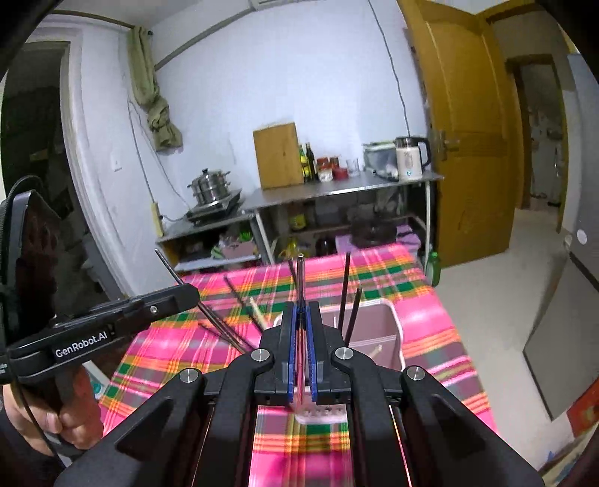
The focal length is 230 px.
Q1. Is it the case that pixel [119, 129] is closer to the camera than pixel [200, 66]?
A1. Yes.

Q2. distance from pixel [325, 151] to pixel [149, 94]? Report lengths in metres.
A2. It comes to 1.39 m.

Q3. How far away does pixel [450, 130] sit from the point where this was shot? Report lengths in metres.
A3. I'd estimate 1.02 m.

